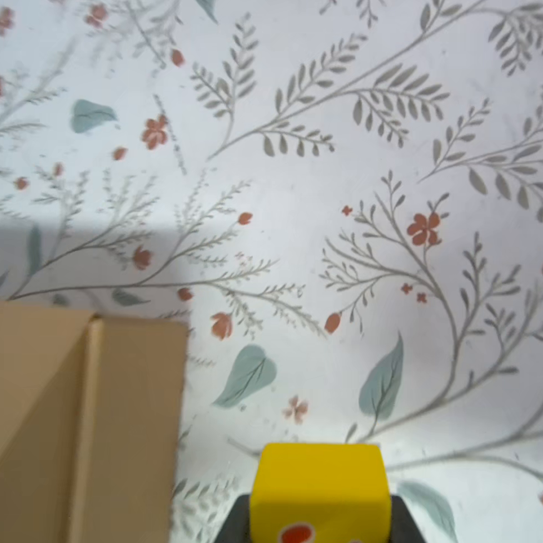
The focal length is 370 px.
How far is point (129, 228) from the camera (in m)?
0.193
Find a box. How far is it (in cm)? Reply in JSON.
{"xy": [55, 486], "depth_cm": 10.7}
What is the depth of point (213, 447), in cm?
17.1
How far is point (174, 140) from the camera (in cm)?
18.9
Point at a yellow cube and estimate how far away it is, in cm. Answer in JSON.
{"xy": [322, 495], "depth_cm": 7.8}
